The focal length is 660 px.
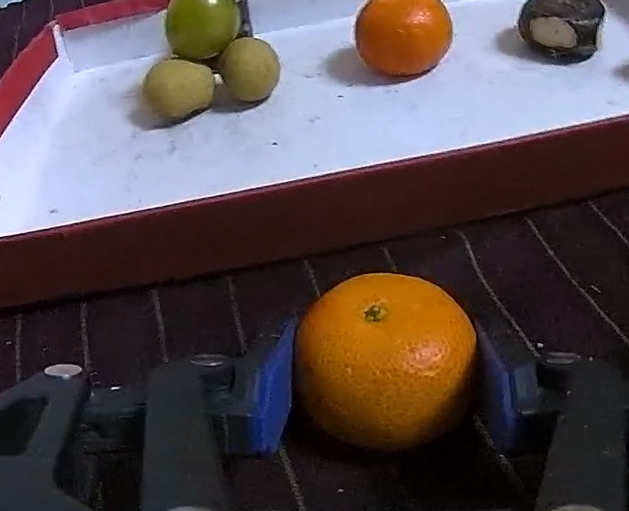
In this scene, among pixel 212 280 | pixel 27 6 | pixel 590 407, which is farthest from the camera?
pixel 27 6

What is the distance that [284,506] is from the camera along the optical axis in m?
0.14

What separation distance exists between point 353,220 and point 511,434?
0.10 metres

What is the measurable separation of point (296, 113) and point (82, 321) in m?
0.13

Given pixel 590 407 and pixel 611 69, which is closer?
pixel 590 407

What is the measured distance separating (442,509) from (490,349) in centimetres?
4.0

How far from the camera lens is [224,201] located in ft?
0.60

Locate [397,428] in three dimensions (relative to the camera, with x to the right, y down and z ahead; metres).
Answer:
(0.016, 0.035, 0.131)

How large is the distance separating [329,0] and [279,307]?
20.4 centimetres

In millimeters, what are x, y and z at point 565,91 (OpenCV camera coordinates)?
(102, -66, 252)

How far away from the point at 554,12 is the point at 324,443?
207mm

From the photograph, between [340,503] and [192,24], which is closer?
[340,503]

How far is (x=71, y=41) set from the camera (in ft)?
1.07

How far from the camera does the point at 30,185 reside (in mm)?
261

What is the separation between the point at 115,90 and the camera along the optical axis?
1.036 feet

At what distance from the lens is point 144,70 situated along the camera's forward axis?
12.88 inches

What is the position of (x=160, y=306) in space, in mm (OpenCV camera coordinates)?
(-48, 16, 202)

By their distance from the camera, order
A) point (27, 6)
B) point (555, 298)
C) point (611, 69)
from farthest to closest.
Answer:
point (27, 6)
point (611, 69)
point (555, 298)

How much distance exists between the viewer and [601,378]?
9.6 cm

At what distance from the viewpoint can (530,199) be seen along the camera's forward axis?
0.654 feet

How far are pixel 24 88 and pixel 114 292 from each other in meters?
0.14

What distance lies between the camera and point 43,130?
290mm

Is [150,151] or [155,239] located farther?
[150,151]
